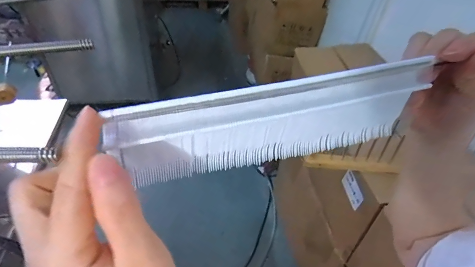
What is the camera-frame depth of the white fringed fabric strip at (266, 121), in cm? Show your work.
Opposite edges: (101, 140), (431, 85)
Physical span across the view ≈ 23.7 cm
Span in pixels = √((431 − 101)² + (140 − 85)²) = 335 px
Focal length ≈ 290 px
Distance = focal length × physical span / span in pixels = 290 × 23.7 / 335 = 20.5 cm
